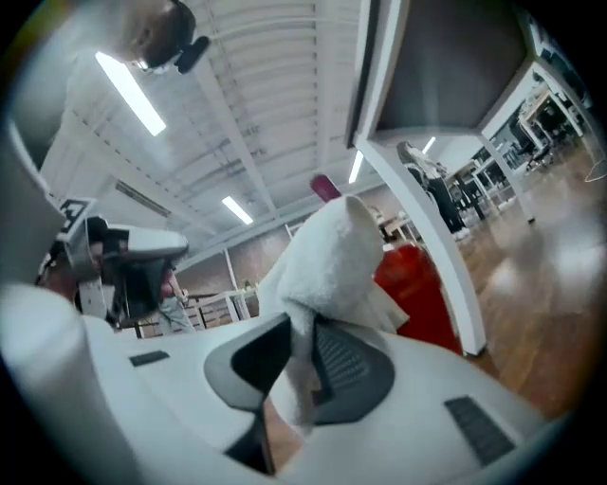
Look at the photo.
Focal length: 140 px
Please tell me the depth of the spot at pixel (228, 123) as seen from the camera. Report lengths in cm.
155.8 centimetres.

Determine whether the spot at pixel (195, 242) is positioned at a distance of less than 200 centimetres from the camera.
No.

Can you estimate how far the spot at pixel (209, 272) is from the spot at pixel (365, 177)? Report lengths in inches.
247.9 inches.

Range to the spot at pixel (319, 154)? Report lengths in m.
3.107 metres.

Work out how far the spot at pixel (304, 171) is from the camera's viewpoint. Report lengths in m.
3.679 metres.

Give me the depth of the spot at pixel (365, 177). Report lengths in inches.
181.1 inches.

